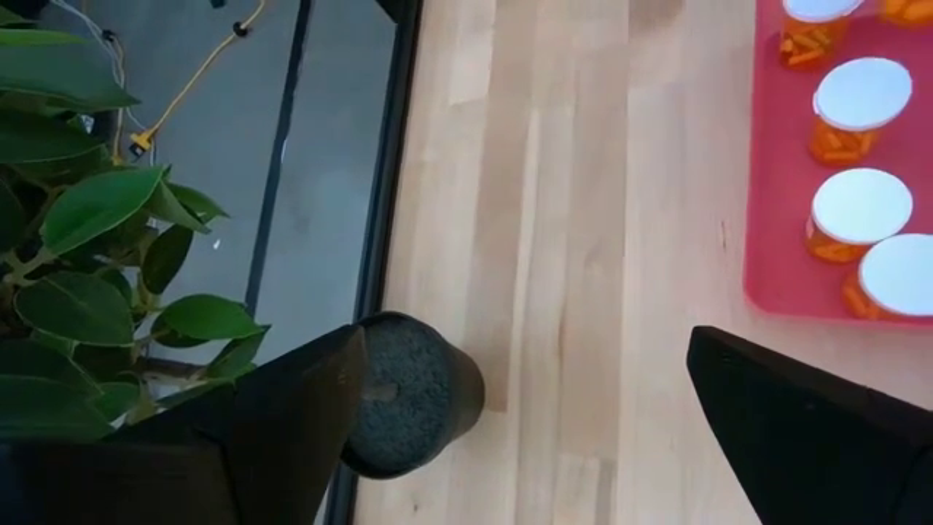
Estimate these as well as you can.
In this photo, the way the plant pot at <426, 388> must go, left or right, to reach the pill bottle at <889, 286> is right.
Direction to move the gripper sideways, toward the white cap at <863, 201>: right.
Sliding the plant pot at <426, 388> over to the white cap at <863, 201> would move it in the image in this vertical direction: up.
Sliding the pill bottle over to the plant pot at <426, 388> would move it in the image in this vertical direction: down.
